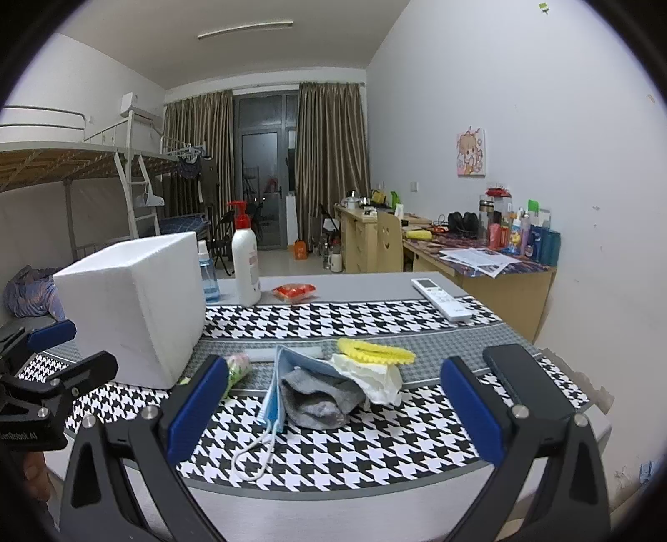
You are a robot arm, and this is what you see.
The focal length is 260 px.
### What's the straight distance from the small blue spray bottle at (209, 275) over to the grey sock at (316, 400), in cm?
Roughly 37.6 centimeters in a straight line.

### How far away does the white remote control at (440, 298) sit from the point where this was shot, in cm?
It's about 46.4 centimeters away.

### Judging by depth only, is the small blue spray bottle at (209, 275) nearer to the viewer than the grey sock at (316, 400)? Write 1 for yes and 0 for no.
0

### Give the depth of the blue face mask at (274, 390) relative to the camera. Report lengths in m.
I'd estimate 0.222 meters.

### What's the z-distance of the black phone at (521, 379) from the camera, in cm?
Estimated at 24.0 centimeters.

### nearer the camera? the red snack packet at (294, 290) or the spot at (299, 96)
I'd say the red snack packet at (294, 290).

